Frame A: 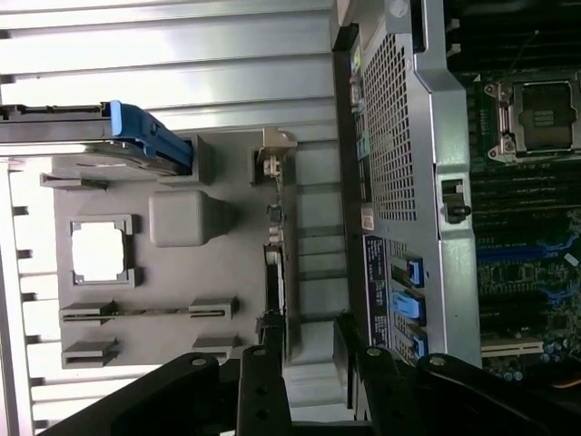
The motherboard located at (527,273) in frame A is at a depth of 31.3 cm.
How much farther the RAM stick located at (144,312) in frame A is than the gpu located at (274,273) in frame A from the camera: 6.5 cm.
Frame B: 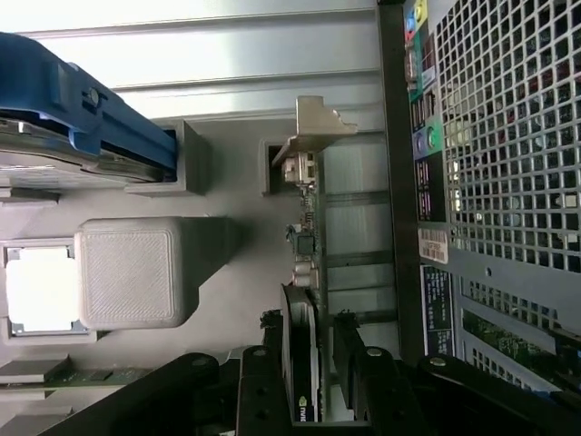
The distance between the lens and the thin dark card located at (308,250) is 15.9 cm.
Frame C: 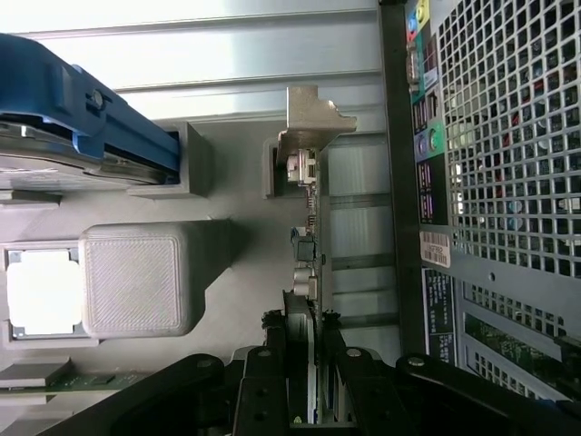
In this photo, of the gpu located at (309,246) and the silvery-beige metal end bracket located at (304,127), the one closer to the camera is the silvery-beige metal end bracket.
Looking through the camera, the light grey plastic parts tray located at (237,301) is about 22.9 cm away.
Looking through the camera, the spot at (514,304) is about 13.7 cm away.
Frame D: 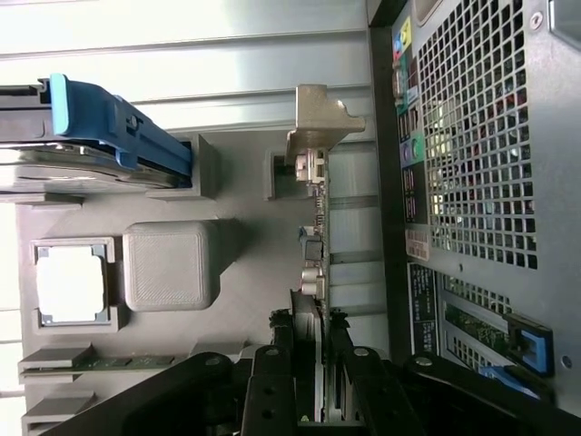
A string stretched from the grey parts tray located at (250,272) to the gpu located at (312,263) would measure 10.2 cm.
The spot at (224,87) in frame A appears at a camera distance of 32.3 cm.
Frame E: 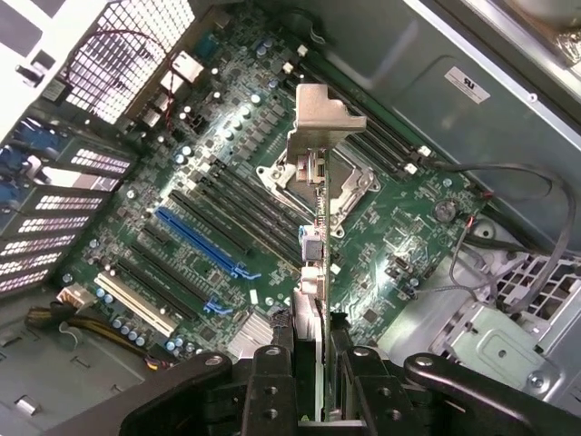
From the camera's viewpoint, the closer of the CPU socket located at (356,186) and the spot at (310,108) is the spot at (310,108).
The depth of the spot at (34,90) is 18.4 cm.
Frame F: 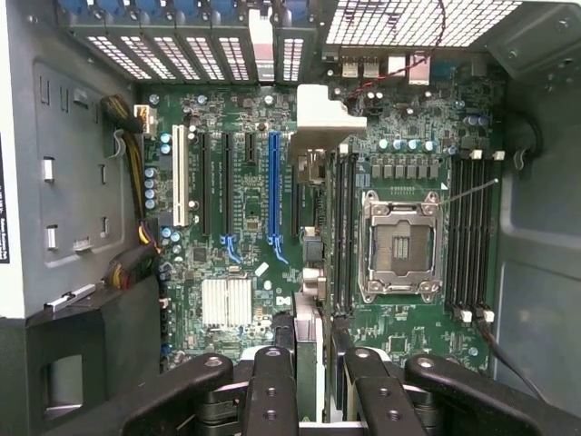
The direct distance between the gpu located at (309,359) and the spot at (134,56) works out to 23.2 cm.
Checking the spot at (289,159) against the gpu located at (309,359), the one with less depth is the gpu located at (309,359).
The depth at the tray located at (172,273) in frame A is 32.1 cm.
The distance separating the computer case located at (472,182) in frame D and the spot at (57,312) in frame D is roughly 26.2 cm.
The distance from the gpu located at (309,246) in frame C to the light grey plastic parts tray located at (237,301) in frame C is 9.0 cm.
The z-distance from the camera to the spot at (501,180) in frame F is 32.3 cm.
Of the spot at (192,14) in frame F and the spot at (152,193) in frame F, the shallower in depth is the spot at (192,14) in frame F.
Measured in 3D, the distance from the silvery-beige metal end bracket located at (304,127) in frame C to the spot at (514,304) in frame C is 10.6 cm.
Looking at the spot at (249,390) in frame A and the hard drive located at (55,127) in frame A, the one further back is the hard drive located at (55,127) in frame A.
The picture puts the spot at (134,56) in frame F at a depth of 24.5 cm.
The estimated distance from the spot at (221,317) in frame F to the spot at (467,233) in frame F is 23.6 cm.
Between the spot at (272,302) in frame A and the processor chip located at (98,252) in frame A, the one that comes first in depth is the spot at (272,302) in frame A.
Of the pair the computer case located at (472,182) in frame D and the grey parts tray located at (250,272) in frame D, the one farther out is the grey parts tray.
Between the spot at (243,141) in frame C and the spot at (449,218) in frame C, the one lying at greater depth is the spot at (243,141) in frame C.
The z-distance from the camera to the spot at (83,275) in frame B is 8.8 cm.
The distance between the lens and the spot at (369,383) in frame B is 8.8 cm.
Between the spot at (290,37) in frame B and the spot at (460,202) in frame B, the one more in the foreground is the spot at (460,202) in frame B.
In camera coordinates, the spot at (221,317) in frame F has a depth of 32.2 cm.
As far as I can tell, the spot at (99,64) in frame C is 23.0 cm from the camera.
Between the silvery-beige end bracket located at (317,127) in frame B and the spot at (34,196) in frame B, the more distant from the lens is the spot at (34,196) in frame B.
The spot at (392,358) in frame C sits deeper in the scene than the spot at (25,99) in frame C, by 16.1 cm.
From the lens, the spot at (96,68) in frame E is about 23.1 cm away.
